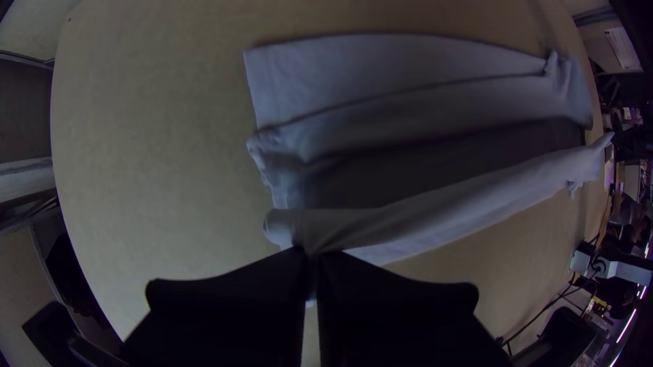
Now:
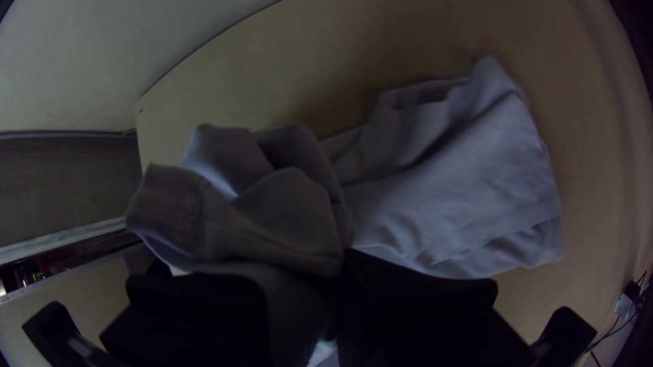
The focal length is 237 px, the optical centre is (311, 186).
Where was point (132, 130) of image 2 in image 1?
[54, 58]
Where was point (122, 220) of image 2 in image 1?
[26, 163]
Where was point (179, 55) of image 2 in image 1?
out of view
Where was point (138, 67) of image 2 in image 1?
out of view
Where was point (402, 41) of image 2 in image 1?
out of view
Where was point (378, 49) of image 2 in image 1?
out of view
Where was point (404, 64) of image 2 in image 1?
out of view
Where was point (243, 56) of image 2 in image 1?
out of view
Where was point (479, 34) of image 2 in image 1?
out of view
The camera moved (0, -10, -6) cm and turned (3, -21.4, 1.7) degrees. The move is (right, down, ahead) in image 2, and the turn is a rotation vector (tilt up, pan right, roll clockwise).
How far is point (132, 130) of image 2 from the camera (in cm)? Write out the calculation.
In image 1: (54, 58)
Lens distortion: too large to triangulate
Estimated depth ≈ 45.4 cm
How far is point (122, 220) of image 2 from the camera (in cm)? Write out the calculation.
In image 1: (26, 163)
Lens distortion: too large to triangulate
Estimated depth ≈ 44.0 cm
